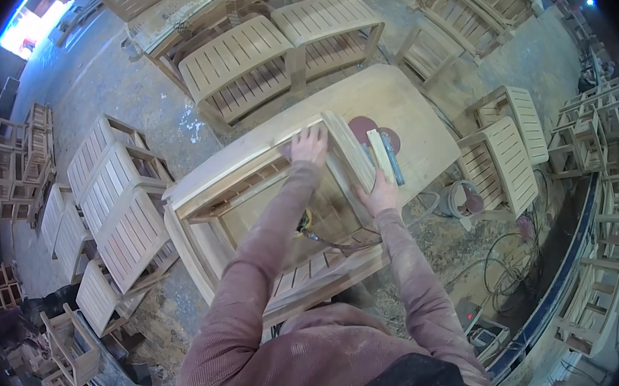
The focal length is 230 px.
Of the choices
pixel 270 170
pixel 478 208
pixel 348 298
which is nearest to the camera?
pixel 348 298

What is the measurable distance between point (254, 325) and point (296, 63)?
109.8cm

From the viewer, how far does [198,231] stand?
0.775m

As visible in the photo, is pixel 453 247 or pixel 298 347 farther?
pixel 453 247

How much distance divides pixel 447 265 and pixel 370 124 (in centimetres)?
106.1

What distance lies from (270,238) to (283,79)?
1.088 m

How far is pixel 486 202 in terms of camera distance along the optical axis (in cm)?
114.3

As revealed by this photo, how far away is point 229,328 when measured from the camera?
0.205m

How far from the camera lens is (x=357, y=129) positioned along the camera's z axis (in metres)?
0.795

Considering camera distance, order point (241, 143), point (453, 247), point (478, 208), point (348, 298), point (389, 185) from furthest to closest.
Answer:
point (453, 247), point (478, 208), point (241, 143), point (348, 298), point (389, 185)

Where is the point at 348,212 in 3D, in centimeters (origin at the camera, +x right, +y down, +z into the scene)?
(13.7, 6.7, 78.7)

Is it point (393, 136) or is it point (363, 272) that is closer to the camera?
point (363, 272)

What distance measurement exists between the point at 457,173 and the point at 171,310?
2.101 meters

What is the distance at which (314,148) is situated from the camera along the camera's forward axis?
1.491 ft

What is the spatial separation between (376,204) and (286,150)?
0.222m

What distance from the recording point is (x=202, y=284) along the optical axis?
47.2 cm

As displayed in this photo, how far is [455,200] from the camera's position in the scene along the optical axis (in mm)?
1055

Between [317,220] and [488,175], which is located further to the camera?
[488,175]

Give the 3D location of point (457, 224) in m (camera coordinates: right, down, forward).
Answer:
(0.964, 0.193, 1.243)

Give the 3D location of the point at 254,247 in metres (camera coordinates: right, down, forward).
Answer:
(-0.084, 0.084, 0.335)

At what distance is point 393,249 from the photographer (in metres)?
0.401

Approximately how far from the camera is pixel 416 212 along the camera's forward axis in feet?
4.034

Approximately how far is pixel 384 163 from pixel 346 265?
451mm
